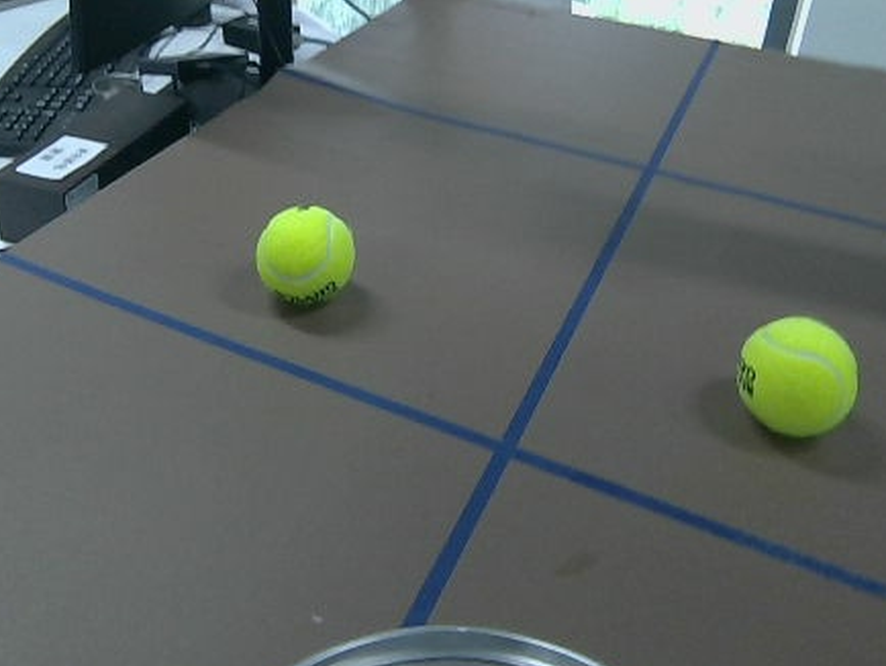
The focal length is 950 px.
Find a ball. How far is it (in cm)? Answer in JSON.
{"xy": [797, 372], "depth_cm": 58.7}
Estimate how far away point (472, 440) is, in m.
0.599
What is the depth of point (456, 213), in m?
0.876
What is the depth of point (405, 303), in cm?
73.4
